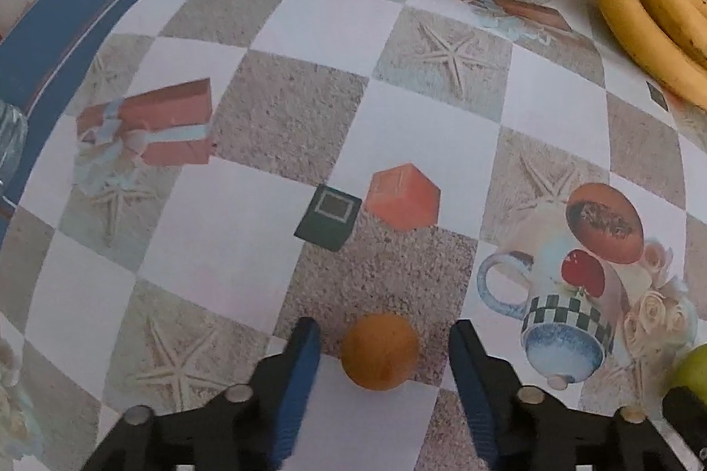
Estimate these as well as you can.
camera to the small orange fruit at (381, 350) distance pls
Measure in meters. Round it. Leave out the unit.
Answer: 0.11
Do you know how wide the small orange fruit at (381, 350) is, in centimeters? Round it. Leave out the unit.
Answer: 3
